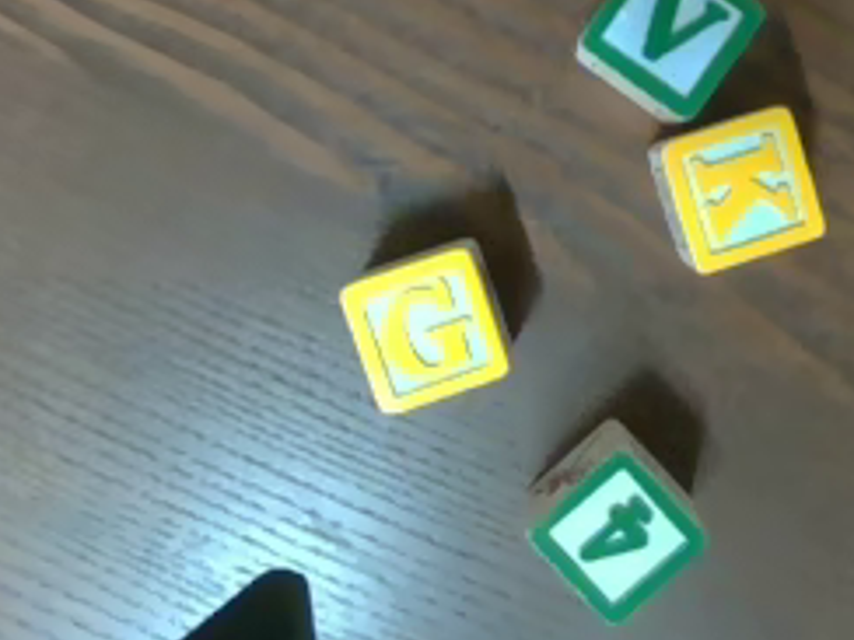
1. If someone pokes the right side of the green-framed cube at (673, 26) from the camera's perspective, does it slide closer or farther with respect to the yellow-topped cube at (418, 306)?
Closer.
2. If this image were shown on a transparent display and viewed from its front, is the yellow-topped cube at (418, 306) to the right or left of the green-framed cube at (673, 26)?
Left.
